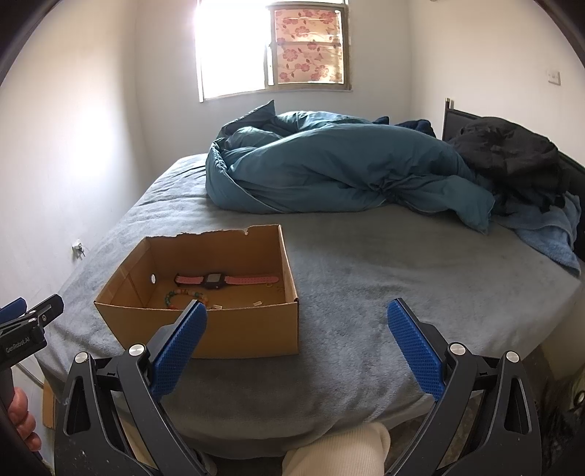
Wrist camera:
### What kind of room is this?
A bedroom

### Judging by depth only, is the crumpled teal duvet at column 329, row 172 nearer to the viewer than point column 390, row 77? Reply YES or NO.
YES.

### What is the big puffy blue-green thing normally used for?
Keeping warm while sleeping

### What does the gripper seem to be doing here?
It seems to be reaching toward an open box with a few small items inside.

